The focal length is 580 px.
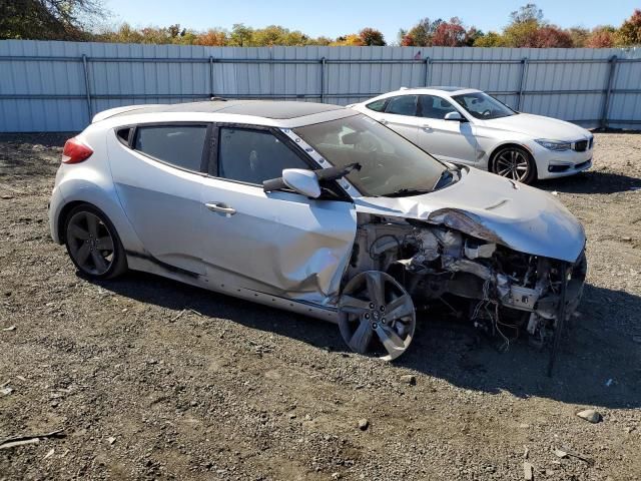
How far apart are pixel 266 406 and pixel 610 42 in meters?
42.2

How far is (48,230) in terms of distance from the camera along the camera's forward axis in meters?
6.95

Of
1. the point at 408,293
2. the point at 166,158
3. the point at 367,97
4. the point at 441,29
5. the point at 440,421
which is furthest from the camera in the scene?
the point at 441,29

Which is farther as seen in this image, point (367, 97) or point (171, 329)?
point (367, 97)

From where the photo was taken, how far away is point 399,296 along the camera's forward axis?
4043 mm

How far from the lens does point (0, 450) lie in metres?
3.12

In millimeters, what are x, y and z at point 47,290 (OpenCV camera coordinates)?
(-2457, 446, 5227)

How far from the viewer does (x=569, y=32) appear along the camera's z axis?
144ft

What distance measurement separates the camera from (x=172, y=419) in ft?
11.2

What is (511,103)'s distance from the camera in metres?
17.1

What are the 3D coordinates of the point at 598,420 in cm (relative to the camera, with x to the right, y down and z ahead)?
(163, 106, 341)

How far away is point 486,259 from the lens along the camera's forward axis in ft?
12.7

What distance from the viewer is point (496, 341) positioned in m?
4.24

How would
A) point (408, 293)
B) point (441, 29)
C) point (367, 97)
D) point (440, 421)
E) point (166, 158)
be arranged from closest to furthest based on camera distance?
point (440, 421) → point (408, 293) → point (166, 158) → point (367, 97) → point (441, 29)

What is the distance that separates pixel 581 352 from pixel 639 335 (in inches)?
25.1

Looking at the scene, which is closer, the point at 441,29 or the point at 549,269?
the point at 549,269

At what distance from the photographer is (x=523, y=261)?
3900 millimetres

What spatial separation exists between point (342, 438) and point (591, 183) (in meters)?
8.62

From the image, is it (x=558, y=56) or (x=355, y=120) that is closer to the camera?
(x=355, y=120)

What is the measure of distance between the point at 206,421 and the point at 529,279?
2.25m

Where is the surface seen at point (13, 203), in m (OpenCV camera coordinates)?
(-4.38, -0.52, 8.27)

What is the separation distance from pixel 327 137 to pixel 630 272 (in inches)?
136

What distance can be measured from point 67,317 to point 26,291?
79 centimetres
